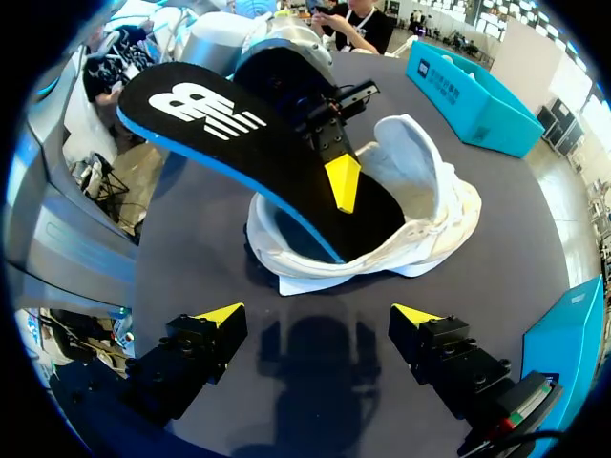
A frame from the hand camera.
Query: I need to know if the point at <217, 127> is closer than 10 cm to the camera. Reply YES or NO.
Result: YES
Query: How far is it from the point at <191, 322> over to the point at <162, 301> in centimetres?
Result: About 22.8 cm
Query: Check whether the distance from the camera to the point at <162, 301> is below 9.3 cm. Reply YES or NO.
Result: NO
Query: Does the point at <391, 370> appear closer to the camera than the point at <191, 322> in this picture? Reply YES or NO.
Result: NO
